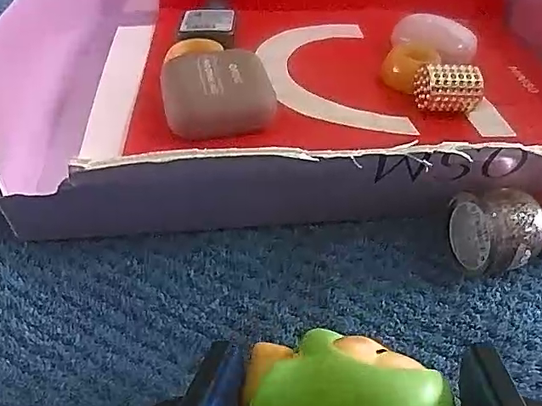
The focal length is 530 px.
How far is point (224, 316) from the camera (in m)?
0.152
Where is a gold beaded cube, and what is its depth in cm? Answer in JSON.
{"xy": [446, 89], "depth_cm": 25.3}
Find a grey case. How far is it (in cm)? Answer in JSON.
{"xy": [219, 96], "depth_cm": 20.9}
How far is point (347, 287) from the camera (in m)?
0.169
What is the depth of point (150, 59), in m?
0.269
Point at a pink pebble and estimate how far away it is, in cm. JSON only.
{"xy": [433, 36], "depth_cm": 29.7}
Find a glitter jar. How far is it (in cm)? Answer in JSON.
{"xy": [495, 232], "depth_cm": 17.0}
